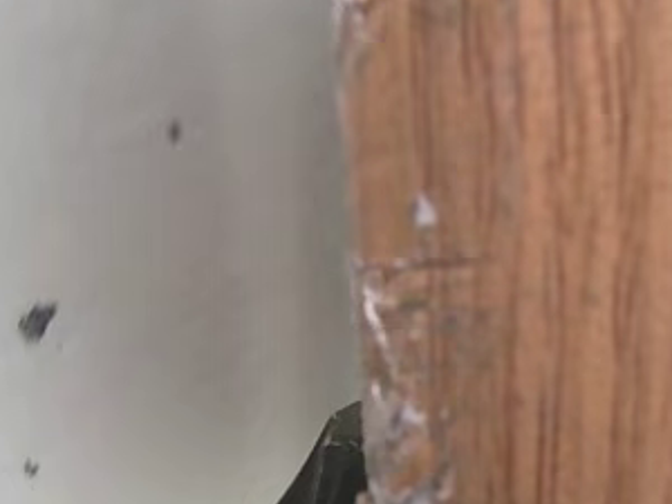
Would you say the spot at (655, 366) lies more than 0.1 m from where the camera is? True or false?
false

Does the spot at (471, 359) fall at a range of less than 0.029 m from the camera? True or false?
false

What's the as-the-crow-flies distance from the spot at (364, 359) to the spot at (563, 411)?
About 0.013 m, straight-line.

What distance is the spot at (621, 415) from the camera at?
0.050 m.

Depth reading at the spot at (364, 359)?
That's 0.056 m.

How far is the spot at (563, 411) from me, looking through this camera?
About 0.050 m.

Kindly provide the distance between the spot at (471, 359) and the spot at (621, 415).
roughly 0.009 m

